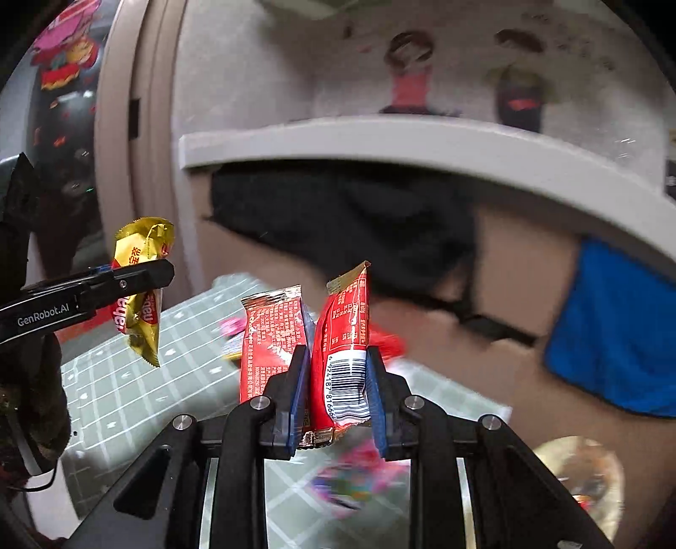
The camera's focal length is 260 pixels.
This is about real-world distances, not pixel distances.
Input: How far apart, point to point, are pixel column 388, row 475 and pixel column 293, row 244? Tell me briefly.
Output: Best guess: 38.4 cm.
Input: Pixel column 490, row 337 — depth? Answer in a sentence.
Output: Pixel column 490, row 337 sits about 29.2 cm away.
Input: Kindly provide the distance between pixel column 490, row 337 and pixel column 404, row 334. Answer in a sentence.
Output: My estimate is 13.1 cm.
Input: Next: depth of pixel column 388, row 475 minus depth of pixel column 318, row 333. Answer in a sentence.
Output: Pixel column 388, row 475 sits 7.7 cm further back.
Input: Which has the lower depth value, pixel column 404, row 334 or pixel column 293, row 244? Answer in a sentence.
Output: That would be pixel column 404, row 334.
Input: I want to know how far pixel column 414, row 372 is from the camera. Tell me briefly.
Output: 35.9 cm or so.
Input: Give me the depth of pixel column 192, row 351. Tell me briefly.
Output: Approximately 37.0 cm.
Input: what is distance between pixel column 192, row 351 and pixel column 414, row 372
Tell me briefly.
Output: Around 35.3 cm, point to point.
